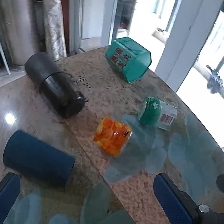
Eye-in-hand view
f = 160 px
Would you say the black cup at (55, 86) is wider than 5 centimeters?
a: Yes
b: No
a

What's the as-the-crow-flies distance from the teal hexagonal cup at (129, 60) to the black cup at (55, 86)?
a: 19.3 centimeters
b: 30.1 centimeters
a

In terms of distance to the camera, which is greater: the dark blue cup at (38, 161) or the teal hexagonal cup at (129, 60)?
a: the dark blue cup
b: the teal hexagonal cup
b

